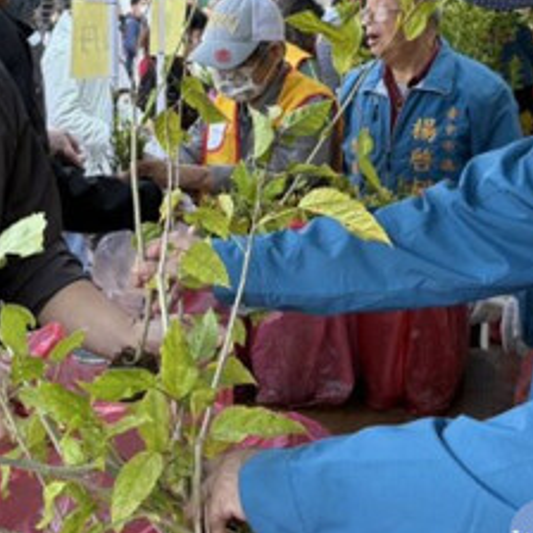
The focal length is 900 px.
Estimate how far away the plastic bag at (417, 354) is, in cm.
228.3
